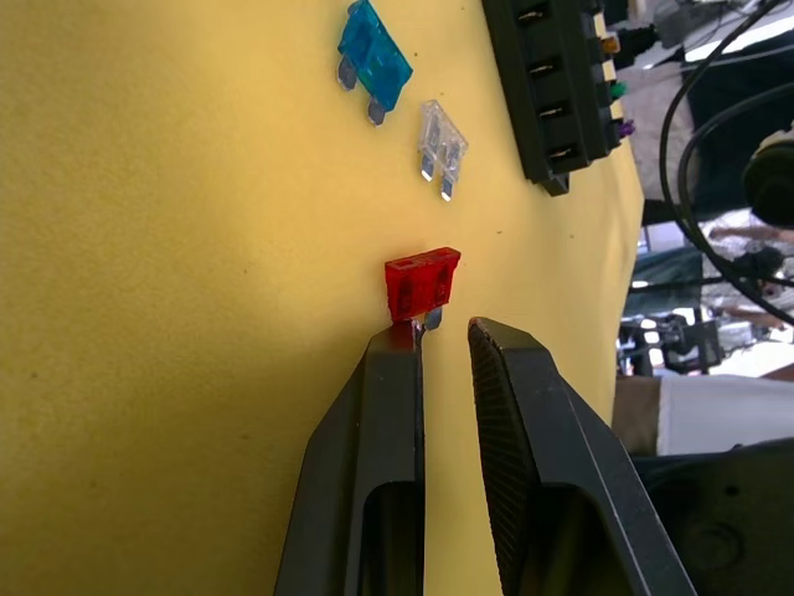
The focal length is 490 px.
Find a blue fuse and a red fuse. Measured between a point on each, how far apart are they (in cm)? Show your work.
Blue fuse: at (374, 71), depth ≈ 10.3 cm
Red fuse: at (422, 283), depth ≈ 10.2 cm
Offset across the image ≈ 4.5 cm
Depth offset = 10.3 - 10.2 = 0.1 cm
Total distance = √(offset across the image² + depth offset²) = √(4.5² + 0.1²) = 4.5 cm
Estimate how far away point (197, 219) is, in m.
0.07
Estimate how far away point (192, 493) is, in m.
0.06
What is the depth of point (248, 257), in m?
0.07
